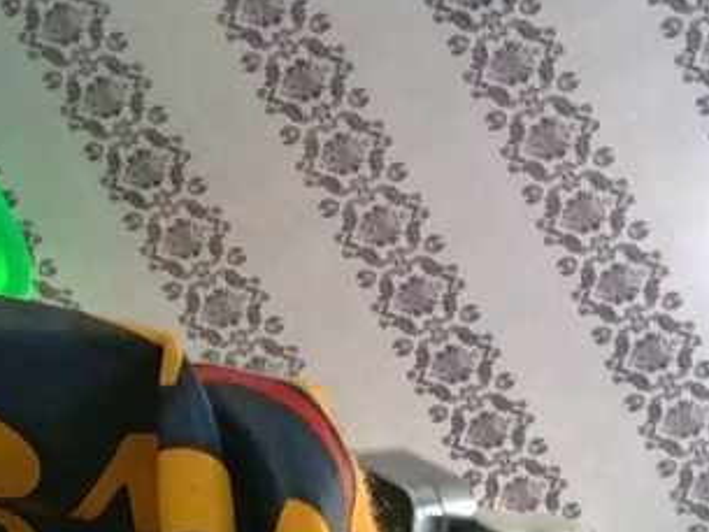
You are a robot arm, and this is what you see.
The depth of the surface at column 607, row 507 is 28.5 in.
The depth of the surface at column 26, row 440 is 3.6 in.
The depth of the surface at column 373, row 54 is 25.8 in.
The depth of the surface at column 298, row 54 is 25.8 in.
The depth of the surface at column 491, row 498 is 28.4 in.
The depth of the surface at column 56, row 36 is 25.6 in.
